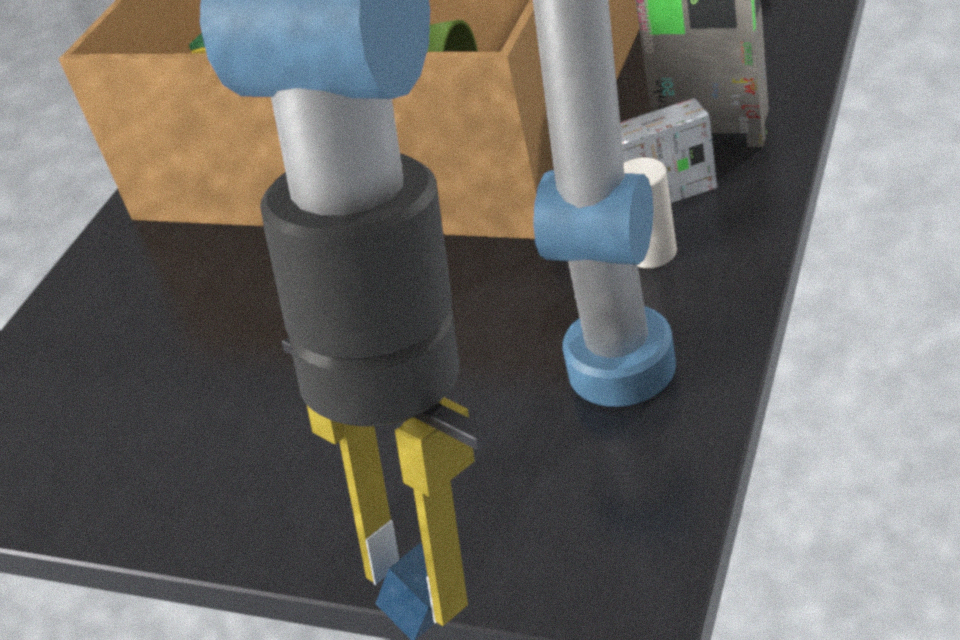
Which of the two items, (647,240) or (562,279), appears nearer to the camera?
(647,240)

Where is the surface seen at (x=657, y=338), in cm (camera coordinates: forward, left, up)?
(93.0, -12.2, -1.3)

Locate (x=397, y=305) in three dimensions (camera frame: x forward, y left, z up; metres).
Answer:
(0.524, 0.032, 0.006)

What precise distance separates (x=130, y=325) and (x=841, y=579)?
3.515ft

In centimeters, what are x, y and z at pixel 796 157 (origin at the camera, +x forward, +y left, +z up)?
(111.1, -25.9, 13.3)

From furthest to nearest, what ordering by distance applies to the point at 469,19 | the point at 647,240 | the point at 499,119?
the point at 469,19
the point at 499,119
the point at 647,240

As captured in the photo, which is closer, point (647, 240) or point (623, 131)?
point (647, 240)

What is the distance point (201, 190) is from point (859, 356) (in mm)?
1235

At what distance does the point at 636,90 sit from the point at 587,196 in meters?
0.421

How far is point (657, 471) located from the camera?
88.7cm

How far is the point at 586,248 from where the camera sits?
856 mm

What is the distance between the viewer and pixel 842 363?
2082mm

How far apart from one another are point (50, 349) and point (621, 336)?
49.5 cm

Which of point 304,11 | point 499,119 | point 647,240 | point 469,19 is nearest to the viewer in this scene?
point 304,11

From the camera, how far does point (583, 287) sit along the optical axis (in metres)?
0.891

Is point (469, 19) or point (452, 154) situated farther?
point (469, 19)

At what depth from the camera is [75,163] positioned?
9.869ft

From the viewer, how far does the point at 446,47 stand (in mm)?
1261

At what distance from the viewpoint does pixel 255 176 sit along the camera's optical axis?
3.782 feet

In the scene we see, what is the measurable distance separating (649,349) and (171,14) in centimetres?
61.0

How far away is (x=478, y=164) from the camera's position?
106.5cm

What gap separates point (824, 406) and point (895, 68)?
3.046 ft

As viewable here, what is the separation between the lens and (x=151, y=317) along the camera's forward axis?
44.22 inches
